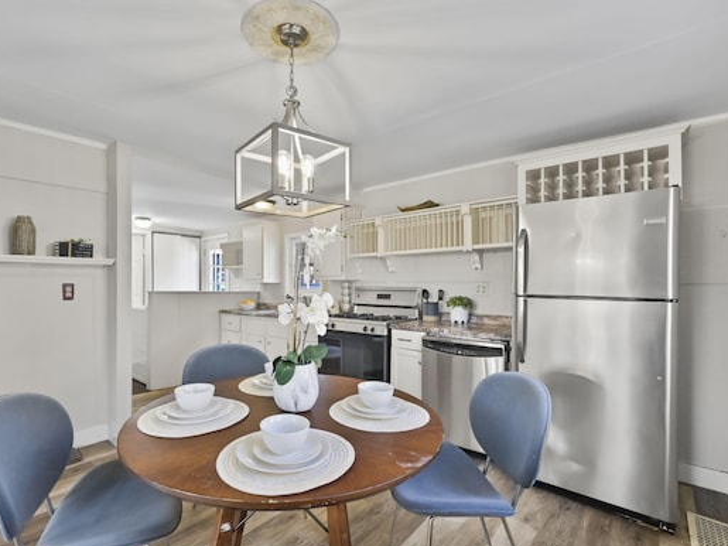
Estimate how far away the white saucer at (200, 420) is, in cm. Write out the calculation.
Edge pixels: (136, 423), (249, 413)
Real size ≈ 39.6 cm
Size in pixels = √((249 - 136)² + (423 - 413)²) = 113 px
Focal length ≈ 380 px
Distance from the camera = focal length × real size / size in pixels = 380 × 39.6 / 113 = 133.2 cm
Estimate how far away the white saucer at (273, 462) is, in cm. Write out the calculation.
Edge pixels: (235, 453), (326, 453)
Real size ≈ 25.1 cm
Size in pixels = 326 - 235 = 91 px
Distance from the camera = focal length × real size / size in pixels = 380 × 25.1 / 91 = 104.8 cm
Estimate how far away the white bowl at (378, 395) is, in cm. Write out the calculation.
Edge pixels: (357, 394), (394, 394)
Real size ≈ 14.0 cm
Size in pixels = 394 - 357 = 37 px
Distance from the camera = focal length × real size / size in pixels = 380 × 14.0 / 37 = 143.8 cm
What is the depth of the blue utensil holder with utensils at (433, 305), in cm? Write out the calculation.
Edge pixels: (426, 288), (426, 321)
Real size ≈ 31.2 cm
Size in pixels = 321 - 288 = 33 px
Distance from the camera = focal length × real size / size in pixels = 380 × 31.2 / 33 = 359.3 cm
